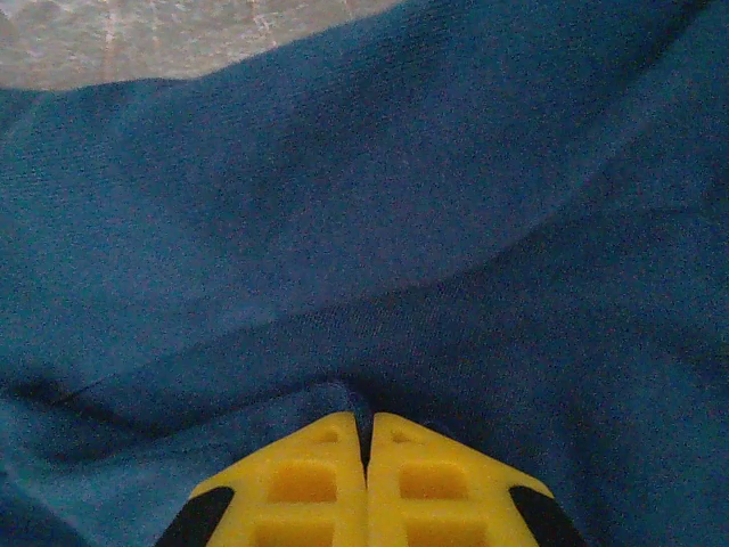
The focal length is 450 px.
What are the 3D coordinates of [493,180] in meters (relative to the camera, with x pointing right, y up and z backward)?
(0.023, 0.017, -0.084)

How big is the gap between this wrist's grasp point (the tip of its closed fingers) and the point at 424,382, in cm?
1.7

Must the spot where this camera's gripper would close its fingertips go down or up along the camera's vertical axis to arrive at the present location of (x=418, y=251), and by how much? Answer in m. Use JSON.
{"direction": "up", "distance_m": 0.039}

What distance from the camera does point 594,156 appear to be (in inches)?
3.35

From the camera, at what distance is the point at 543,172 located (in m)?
0.085

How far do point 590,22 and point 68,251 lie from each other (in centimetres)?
10.9

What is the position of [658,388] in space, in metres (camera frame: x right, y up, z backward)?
(0.061, -0.025, -0.093)

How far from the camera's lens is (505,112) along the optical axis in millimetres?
80

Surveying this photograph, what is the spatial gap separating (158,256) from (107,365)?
0.035m

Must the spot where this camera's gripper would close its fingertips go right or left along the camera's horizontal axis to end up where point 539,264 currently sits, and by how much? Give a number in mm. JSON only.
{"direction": "right", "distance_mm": 35}

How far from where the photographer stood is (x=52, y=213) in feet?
0.290

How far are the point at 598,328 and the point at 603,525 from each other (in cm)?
4.5

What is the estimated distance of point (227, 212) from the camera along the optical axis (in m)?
0.085

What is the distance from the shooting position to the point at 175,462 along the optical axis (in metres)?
0.103

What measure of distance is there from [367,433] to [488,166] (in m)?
0.055

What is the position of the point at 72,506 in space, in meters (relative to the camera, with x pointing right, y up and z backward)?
(-0.072, -0.057, -0.106)

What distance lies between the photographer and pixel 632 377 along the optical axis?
94mm

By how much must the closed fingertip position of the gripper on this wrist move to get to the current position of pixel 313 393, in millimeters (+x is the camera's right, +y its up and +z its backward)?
(-13, 8, -5)

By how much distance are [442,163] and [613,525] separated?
0.088 m

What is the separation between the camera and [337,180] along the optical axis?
3.31 inches

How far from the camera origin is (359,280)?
90 mm

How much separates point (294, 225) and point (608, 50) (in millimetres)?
66

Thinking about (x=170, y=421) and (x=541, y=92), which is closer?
(x=541, y=92)

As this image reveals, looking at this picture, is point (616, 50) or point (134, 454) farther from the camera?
point (134, 454)

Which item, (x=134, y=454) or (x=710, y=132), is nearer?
(x=710, y=132)
